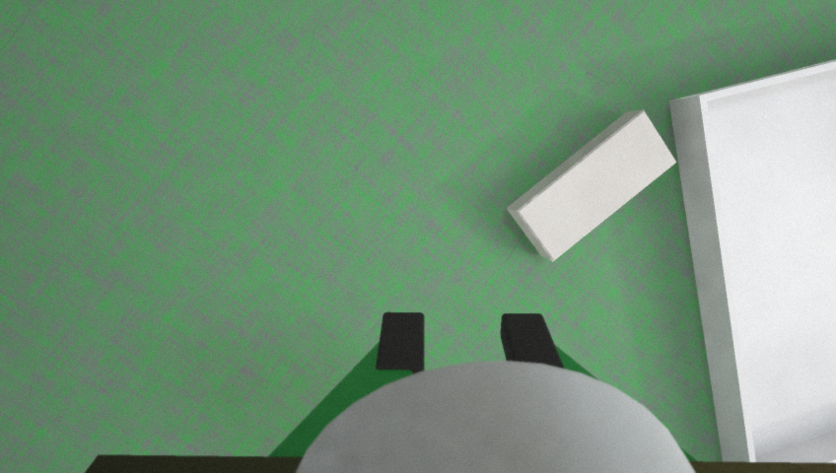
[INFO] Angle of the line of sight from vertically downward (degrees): 12
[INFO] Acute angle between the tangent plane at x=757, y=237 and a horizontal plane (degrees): 0
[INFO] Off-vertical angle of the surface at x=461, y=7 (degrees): 90
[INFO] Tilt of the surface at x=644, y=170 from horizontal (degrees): 0
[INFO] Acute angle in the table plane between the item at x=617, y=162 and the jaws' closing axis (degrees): 38
